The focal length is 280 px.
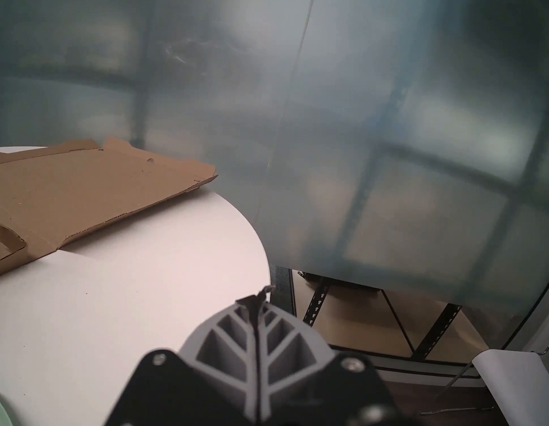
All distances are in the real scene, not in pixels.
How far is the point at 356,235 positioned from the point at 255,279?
62.2 cm

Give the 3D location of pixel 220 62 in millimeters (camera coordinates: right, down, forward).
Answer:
(-148, -423, 750)

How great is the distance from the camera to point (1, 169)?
0.493 meters

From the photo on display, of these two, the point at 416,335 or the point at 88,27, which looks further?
the point at 416,335

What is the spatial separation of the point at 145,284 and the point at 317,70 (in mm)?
702

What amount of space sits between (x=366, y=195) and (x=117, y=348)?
2.661ft

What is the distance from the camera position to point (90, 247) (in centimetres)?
35.9

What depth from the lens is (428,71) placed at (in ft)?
2.452

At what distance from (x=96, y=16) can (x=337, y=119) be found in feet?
2.544

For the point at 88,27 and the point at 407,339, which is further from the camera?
the point at 407,339

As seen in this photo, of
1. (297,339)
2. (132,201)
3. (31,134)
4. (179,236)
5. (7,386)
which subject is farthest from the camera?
(31,134)

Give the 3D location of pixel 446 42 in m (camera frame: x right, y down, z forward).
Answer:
(0.487, -0.481, 0.714)

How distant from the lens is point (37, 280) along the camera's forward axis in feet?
0.900

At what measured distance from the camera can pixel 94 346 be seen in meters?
0.229

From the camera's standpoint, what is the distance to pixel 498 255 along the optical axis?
0.972m

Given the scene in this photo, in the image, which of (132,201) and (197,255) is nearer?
(197,255)

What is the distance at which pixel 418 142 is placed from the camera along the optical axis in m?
0.823

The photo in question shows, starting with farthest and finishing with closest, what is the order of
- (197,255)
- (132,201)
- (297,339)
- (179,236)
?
(132,201), (179,236), (197,255), (297,339)

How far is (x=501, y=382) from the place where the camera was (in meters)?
0.723

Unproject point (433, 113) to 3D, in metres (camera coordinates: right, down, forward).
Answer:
(0.466, -0.295, 0.790)

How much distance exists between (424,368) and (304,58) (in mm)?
1481

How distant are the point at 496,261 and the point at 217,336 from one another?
1.259 metres

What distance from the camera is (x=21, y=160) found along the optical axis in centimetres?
55.9
